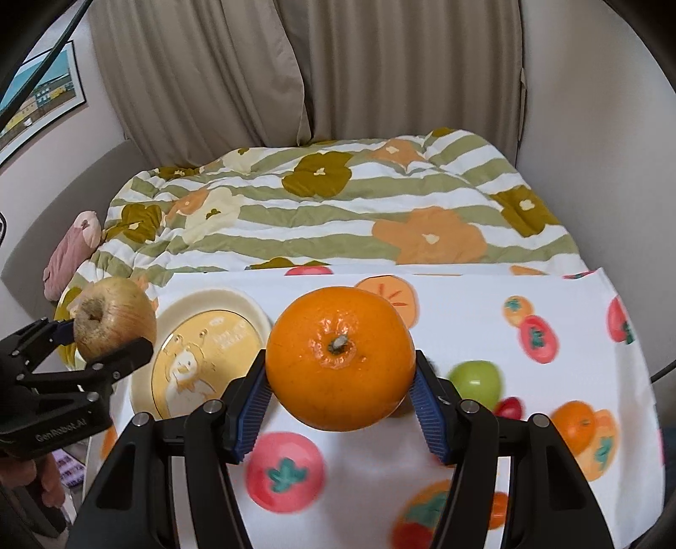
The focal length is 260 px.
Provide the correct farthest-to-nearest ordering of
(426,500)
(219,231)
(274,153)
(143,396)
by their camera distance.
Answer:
(274,153), (219,231), (143,396), (426,500)

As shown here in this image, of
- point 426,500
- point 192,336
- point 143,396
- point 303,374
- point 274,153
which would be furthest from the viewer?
point 274,153

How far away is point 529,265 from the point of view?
1.604 feet

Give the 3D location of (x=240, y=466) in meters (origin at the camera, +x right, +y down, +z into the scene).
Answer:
(-0.094, 0.170, 0.194)

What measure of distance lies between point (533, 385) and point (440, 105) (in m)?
1.224

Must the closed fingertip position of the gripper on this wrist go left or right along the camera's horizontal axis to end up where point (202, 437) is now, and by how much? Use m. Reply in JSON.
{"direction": "left", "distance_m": 0.038}

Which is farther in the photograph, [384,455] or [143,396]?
[143,396]

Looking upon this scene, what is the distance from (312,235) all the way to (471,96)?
1041 millimetres

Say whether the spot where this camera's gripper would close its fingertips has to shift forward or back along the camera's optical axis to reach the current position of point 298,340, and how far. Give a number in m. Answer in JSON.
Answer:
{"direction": "back", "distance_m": 0.039}

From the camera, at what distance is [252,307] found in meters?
0.270

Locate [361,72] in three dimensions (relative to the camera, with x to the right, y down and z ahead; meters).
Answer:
(0.104, -0.946, 0.833)

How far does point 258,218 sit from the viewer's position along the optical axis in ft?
2.427

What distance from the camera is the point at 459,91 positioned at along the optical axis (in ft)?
2.752

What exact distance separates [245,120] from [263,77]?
29.6 centimetres

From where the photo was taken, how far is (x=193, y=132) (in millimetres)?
1075

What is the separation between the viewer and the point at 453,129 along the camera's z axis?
82.7 centimetres

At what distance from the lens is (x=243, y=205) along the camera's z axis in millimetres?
780

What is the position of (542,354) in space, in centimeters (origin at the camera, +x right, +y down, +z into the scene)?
(23.0, 7.3, 21.8)

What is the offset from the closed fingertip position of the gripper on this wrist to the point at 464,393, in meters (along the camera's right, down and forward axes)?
(0.099, 0.046, 0.047)

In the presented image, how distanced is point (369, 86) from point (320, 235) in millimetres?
816

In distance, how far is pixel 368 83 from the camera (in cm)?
87.7

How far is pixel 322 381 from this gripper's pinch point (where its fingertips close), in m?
0.046

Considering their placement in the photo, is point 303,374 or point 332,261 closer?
point 303,374

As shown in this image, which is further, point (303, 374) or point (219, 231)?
point (219, 231)

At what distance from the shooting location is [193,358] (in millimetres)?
268

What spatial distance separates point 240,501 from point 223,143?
144.0cm

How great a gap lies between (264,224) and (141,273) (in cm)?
47.3
